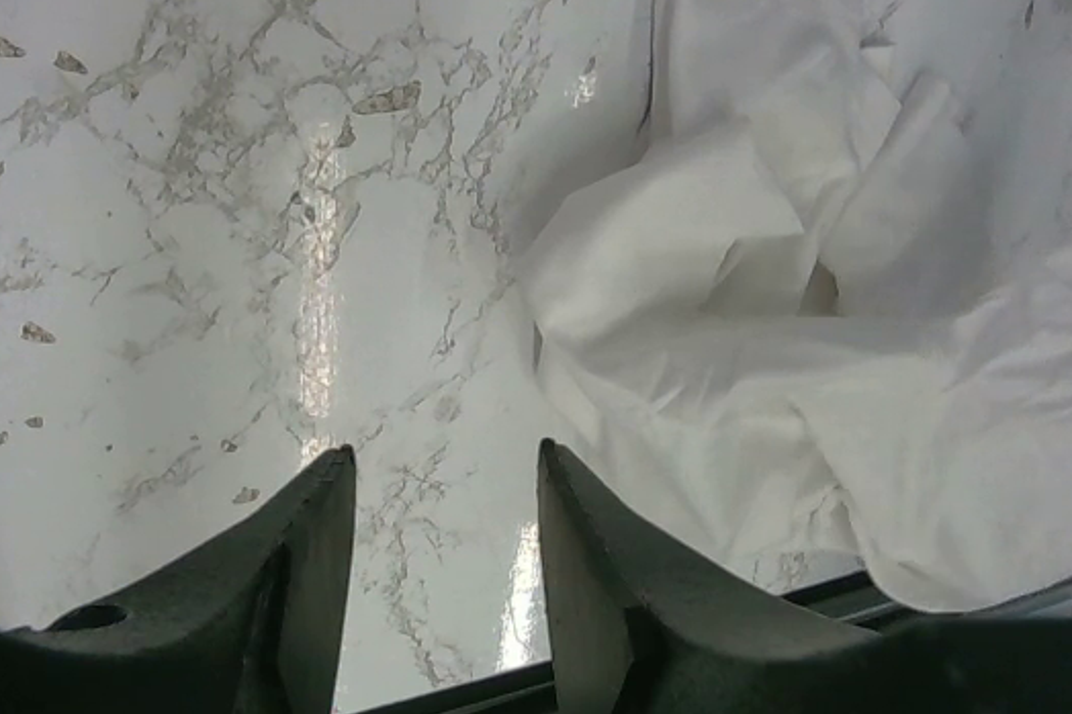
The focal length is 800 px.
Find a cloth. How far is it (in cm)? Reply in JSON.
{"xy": [782, 359], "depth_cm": 33.1}
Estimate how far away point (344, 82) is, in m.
0.28
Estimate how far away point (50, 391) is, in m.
0.28
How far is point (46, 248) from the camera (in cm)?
26.4
